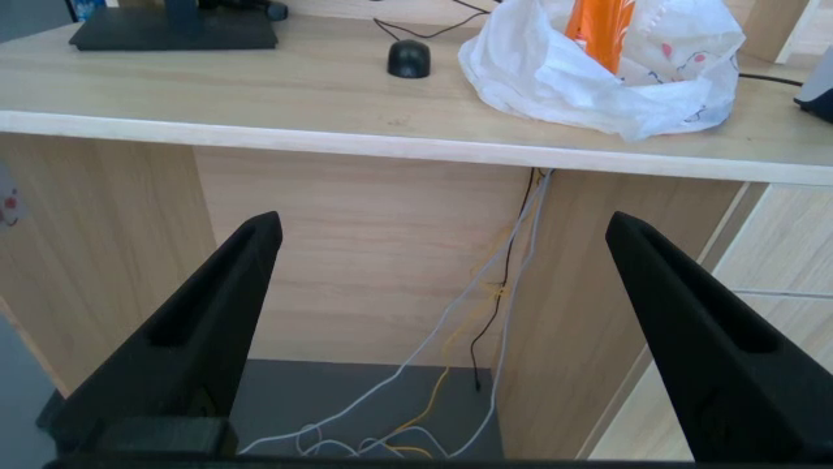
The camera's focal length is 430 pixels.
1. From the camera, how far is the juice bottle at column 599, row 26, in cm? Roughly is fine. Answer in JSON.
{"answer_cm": 44}
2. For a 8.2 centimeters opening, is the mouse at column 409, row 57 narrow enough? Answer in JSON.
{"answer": true}
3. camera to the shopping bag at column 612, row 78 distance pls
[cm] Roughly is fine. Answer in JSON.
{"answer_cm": 32}
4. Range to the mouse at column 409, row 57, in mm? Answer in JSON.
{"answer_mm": 487}
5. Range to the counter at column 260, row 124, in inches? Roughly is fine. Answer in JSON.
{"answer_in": 15}
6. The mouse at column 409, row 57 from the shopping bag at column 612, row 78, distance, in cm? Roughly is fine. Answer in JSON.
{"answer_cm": 25}
